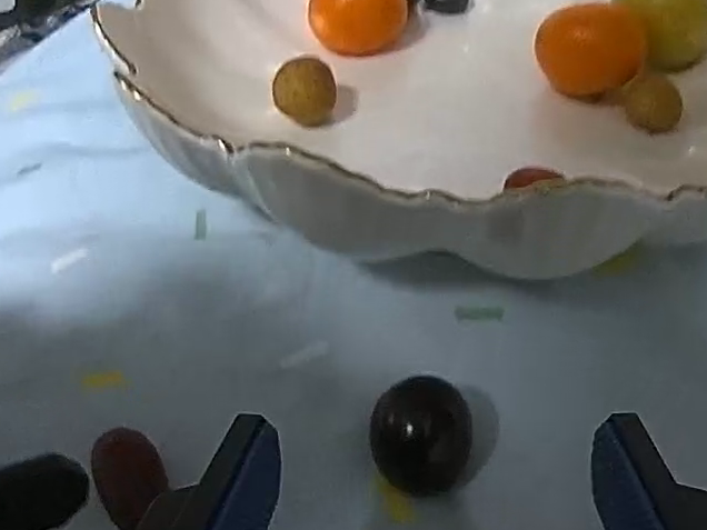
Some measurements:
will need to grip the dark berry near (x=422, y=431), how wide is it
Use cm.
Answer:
2.4 cm
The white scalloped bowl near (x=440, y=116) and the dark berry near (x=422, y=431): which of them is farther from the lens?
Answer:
The white scalloped bowl
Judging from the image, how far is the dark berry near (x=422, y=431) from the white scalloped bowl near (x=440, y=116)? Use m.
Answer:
0.151 m
